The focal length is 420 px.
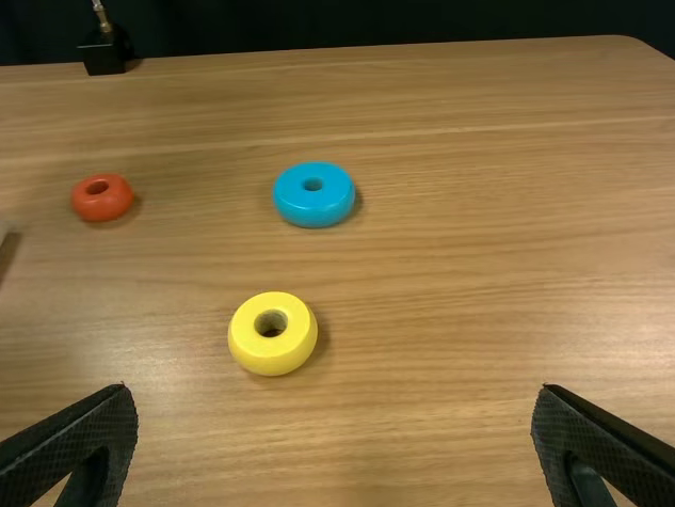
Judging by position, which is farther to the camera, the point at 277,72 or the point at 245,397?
the point at 277,72

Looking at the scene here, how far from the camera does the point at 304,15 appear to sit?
0.600 m

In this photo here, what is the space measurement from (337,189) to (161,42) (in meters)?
0.483

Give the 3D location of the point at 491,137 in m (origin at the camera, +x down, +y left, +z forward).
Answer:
(-0.111, -0.146, 0.395)

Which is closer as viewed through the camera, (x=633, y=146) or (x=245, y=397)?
(x=245, y=397)

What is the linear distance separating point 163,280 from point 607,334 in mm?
277

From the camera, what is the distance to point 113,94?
47.2cm

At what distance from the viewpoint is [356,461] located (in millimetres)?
194

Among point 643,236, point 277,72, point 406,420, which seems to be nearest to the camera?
point 406,420

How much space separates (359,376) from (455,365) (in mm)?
53

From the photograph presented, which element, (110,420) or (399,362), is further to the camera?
(399,362)

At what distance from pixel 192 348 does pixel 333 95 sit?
12.95 inches

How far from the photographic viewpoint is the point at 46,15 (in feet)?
1.828

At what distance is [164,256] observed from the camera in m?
0.290

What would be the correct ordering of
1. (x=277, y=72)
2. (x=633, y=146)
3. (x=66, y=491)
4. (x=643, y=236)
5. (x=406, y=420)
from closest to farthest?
(x=66, y=491)
(x=406, y=420)
(x=643, y=236)
(x=633, y=146)
(x=277, y=72)

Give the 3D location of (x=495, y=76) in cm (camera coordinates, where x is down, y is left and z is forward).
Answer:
(-21.0, -18.7, 49.1)

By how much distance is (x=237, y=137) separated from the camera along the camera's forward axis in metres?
0.401

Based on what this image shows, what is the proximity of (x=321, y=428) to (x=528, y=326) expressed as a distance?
135mm

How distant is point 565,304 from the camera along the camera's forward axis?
0.256 metres

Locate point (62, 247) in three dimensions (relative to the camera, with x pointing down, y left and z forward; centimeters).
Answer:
(-0.5, 20.2, 29.8)

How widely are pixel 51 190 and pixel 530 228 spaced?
1.275ft

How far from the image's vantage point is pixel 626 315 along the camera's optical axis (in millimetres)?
250

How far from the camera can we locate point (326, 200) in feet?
0.982
